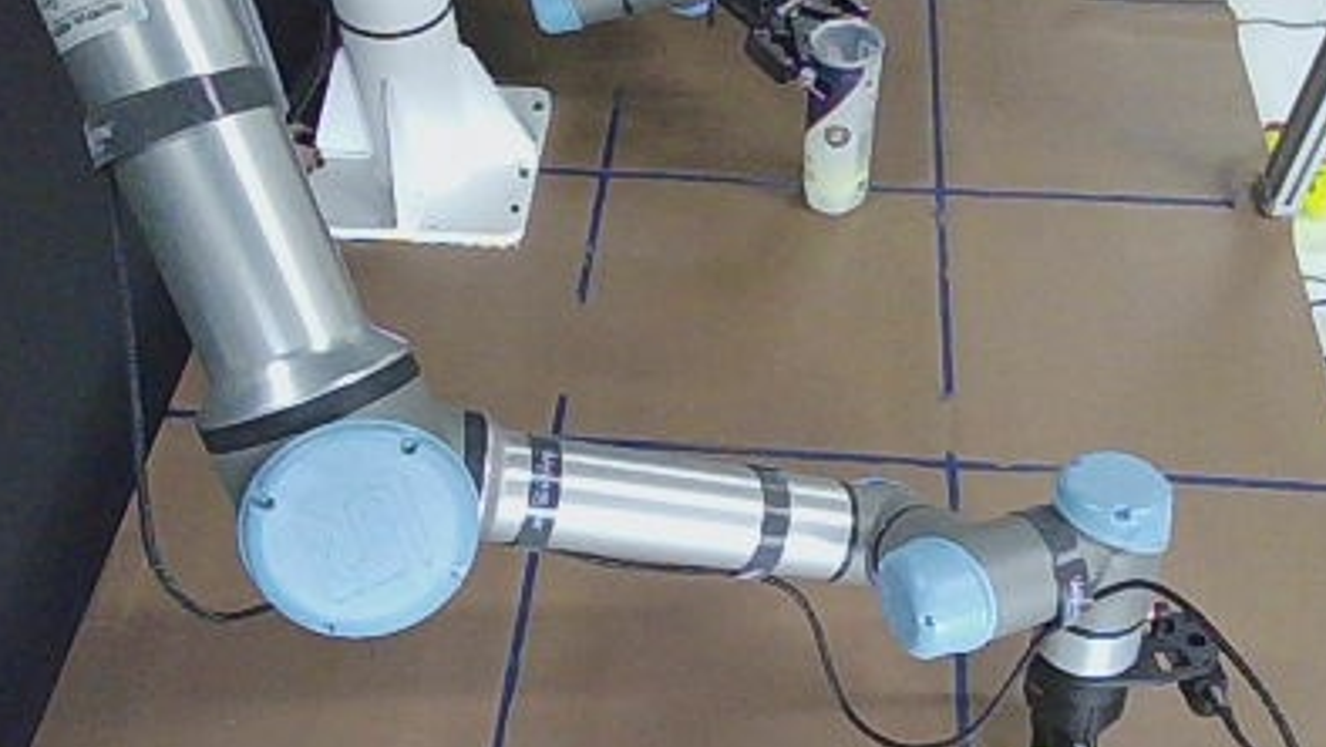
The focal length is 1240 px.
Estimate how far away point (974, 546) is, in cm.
78.9
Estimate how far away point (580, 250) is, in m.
1.402
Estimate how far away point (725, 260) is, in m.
1.399
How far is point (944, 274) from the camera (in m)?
1.390
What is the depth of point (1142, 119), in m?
1.540
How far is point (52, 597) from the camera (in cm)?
125.0
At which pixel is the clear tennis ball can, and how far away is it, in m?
(846, 65), 1.283 m
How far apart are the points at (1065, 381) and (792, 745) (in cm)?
50.4
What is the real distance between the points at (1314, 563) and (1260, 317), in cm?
31.2
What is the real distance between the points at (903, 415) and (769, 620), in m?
0.278
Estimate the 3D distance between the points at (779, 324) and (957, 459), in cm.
25.0
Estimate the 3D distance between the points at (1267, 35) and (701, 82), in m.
0.860
